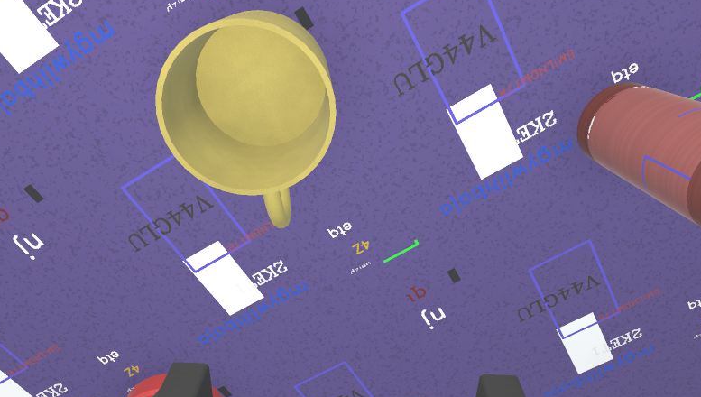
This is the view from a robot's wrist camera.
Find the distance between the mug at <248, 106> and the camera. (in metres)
The depth is 0.32 metres.
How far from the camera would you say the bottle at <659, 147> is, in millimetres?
The bottle at <659, 147> sits about 268 millimetres away.
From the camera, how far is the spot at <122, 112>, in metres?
Looks like 0.32 metres.
